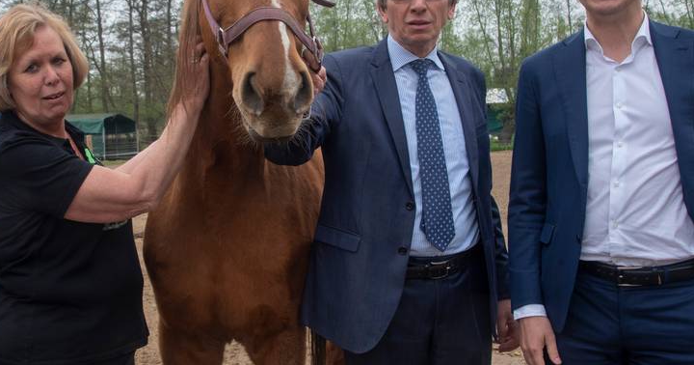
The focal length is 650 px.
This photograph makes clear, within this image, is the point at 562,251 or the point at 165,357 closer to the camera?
the point at 562,251

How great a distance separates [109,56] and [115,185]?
24813 mm

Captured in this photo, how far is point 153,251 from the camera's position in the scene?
245 cm

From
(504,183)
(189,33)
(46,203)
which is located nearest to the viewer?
(46,203)

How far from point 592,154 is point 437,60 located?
2.02 ft

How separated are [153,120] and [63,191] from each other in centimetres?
2893

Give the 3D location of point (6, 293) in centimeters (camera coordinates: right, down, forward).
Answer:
(-100, 33, 182)

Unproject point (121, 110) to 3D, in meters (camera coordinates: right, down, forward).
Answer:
(-10.28, -3.27, 28.66)

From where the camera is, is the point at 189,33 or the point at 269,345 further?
the point at 269,345

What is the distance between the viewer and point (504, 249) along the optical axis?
2565mm

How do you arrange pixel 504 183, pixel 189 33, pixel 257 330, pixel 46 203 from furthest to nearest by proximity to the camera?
1. pixel 504 183
2. pixel 257 330
3. pixel 189 33
4. pixel 46 203

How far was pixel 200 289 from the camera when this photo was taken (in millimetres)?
2381

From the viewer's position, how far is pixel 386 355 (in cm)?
224

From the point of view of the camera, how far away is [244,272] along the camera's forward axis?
236cm

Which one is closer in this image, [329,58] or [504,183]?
[329,58]

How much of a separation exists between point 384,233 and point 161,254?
2.81 feet

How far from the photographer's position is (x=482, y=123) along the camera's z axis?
2436mm

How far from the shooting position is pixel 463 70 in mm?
2457

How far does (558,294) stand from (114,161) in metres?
22.6

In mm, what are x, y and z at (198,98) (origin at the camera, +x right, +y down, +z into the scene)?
(-483, -270, 2064)

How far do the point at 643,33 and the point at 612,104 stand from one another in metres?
0.23

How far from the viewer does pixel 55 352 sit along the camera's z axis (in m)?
1.73

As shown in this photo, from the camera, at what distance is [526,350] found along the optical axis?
2.18 meters
